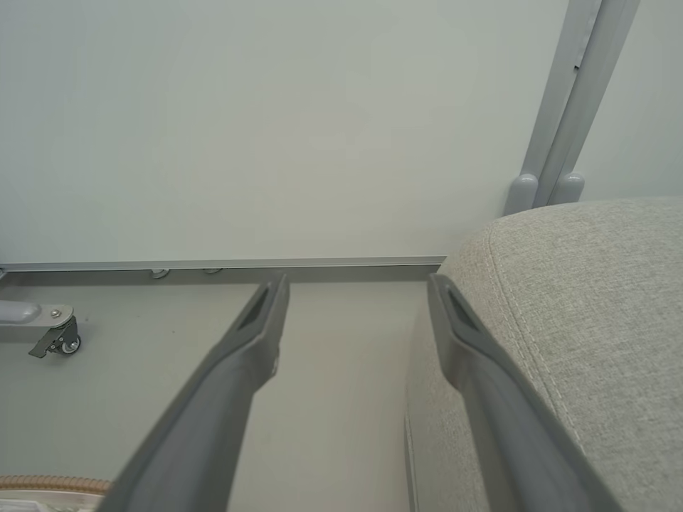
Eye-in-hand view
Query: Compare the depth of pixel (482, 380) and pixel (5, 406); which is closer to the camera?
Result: pixel (482, 380)
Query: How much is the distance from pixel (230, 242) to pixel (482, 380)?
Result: 57.9 centimetres
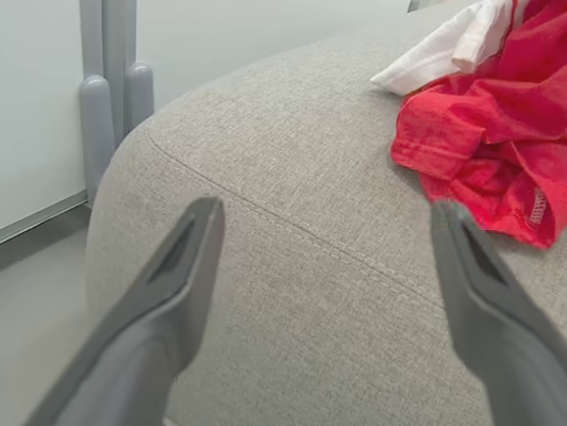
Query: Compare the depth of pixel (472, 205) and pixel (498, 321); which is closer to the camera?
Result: pixel (498, 321)
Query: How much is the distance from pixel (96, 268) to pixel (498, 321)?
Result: 37.8 centimetres
